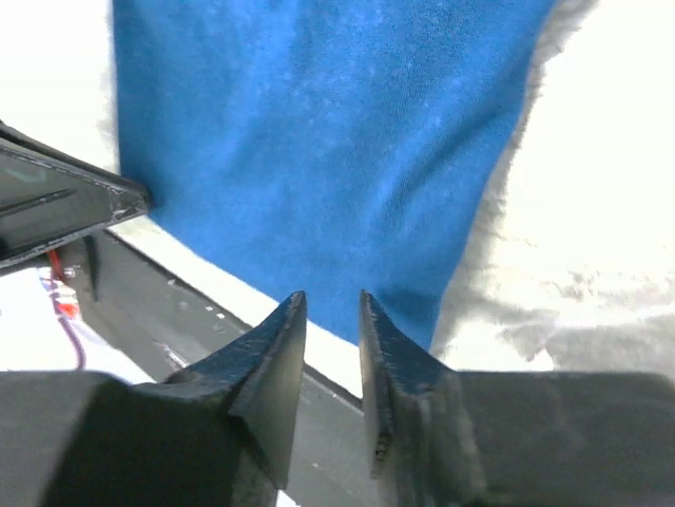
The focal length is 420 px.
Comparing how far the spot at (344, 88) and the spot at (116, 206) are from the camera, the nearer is the spot at (344, 88).
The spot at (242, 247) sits 0.209 m from the camera.
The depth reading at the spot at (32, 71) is 0.319 m.
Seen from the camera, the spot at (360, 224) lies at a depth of 0.165 m.
